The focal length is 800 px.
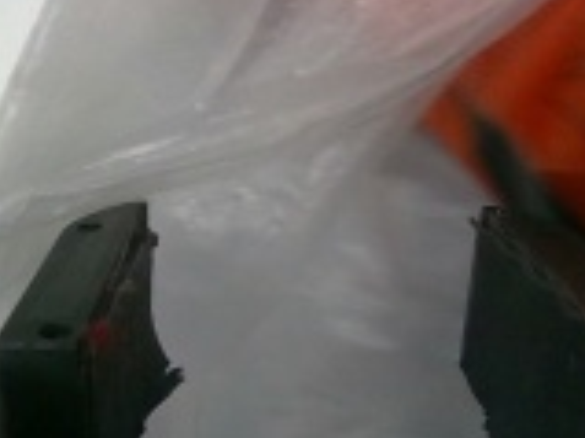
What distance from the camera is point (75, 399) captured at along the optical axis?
2.83 inches

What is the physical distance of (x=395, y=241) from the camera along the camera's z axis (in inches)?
5.05

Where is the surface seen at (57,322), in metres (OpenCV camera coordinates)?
(-0.023, 0.010, 0.076)

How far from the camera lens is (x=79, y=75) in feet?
0.558

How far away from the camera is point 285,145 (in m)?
0.138

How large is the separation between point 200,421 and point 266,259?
3.0 cm

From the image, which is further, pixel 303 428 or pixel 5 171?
pixel 5 171

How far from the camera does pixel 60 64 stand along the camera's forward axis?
0.569 feet

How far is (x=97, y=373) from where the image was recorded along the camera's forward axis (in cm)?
7.4

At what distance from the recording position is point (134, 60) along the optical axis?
0.166 m

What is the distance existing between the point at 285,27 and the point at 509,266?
0.081 m

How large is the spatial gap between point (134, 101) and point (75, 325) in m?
0.095

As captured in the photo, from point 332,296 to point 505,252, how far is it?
49 millimetres

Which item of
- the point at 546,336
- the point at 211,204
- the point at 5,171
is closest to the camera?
the point at 546,336

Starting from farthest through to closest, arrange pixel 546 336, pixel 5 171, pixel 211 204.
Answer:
pixel 5 171
pixel 211 204
pixel 546 336

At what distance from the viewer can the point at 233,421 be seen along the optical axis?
0.133m

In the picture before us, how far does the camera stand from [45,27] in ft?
0.592

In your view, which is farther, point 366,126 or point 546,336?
point 366,126

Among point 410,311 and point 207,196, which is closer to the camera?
point 410,311

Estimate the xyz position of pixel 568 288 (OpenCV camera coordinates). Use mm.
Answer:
(26, 7, 78)

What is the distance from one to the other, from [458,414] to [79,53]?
0.362 ft

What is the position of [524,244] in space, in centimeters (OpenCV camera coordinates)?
(2.5, 0.3, 8.7)
